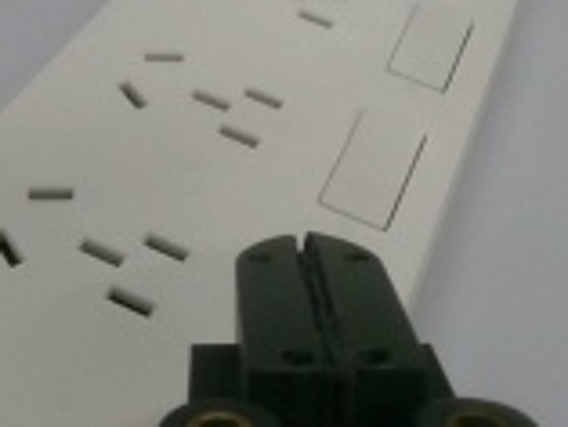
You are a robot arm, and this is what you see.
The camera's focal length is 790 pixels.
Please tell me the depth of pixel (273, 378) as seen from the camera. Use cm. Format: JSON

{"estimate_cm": 7.7}

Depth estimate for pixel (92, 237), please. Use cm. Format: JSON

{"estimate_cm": 13.4}

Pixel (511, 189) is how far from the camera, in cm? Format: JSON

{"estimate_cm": 19.6}

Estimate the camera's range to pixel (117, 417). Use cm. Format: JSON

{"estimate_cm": 11.4}

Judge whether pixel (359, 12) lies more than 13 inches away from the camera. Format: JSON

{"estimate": false}

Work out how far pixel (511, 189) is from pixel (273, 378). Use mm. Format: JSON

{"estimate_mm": 133}

